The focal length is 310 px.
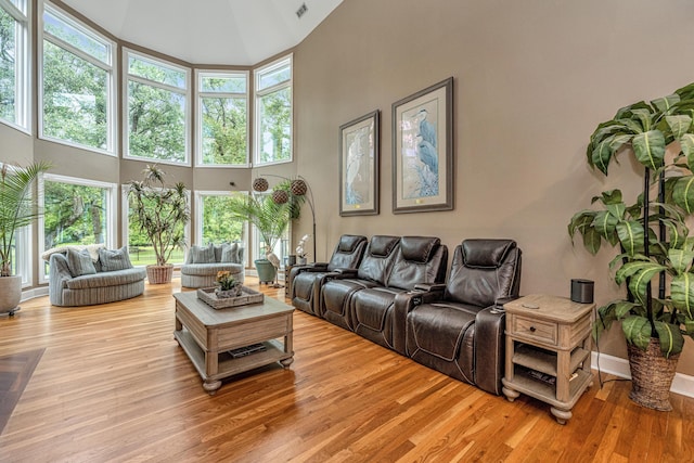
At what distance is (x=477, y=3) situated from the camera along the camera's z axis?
3252 mm

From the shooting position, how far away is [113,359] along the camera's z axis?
2.77 meters

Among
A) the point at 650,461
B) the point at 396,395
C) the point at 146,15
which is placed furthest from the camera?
the point at 146,15

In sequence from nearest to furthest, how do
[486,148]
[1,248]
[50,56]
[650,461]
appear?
[650,461] < [486,148] < [1,248] < [50,56]

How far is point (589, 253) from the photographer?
2561 millimetres

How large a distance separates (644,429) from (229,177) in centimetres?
759

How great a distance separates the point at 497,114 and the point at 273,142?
519 cm

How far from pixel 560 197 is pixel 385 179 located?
2.19 meters

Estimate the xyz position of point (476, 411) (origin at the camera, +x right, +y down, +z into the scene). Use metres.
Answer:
(0.85, 1.18, 2.04)

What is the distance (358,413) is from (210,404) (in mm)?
983

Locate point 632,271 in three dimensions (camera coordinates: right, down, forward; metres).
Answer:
(1.72, 0.24, 1.88)

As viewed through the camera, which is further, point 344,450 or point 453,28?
point 453,28

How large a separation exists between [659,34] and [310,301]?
161 inches

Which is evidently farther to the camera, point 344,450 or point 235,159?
point 235,159

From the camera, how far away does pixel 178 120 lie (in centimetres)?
719

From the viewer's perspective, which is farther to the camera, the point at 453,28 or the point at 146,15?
the point at 146,15

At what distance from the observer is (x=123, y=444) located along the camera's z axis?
5.57 ft

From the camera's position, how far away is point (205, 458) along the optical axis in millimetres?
1599

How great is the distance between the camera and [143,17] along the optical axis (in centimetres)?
632

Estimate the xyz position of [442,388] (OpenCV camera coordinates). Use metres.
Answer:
(0.72, 1.17, 2.33)

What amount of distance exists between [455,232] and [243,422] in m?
2.69

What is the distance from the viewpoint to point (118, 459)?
5.20ft

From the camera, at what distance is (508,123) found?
3.02 m
